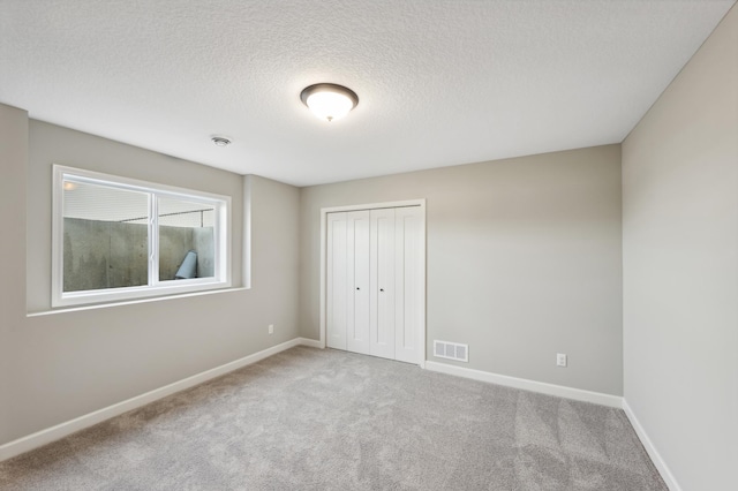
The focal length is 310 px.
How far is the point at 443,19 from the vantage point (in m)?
1.37

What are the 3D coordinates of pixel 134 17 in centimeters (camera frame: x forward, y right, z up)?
(136, -103, 100)

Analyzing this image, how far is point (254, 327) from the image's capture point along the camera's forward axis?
4105mm

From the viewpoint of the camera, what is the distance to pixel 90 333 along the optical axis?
2.59 metres

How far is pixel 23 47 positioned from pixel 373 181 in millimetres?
3257

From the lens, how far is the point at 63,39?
4.91 ft

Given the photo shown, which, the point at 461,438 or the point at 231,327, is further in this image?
the point at 231,327

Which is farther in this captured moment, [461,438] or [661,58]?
[461,438]

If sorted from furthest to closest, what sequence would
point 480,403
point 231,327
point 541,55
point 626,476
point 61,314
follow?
point 231,327 → point 480,403 → point 61,314 → point 626,476 → point 541,55

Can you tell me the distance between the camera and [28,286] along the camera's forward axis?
2.36 m

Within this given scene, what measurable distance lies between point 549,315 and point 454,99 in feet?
7.76

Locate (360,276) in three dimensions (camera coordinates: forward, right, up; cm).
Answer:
(436, -12, -43)

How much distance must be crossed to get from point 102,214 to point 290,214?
2238mm

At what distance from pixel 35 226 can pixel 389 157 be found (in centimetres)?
308

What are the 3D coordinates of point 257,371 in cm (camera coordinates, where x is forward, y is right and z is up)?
(371, -133, -151)

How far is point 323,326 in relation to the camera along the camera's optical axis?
4.64m

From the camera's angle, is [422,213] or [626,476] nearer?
[626,476]

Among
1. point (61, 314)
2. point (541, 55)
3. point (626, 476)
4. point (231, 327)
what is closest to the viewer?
point (541, 55)

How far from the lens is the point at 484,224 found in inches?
138

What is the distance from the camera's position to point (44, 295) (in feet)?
8.01

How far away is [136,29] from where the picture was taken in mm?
1429

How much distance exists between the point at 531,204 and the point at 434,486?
2697mm

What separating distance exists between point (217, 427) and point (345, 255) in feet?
8.31
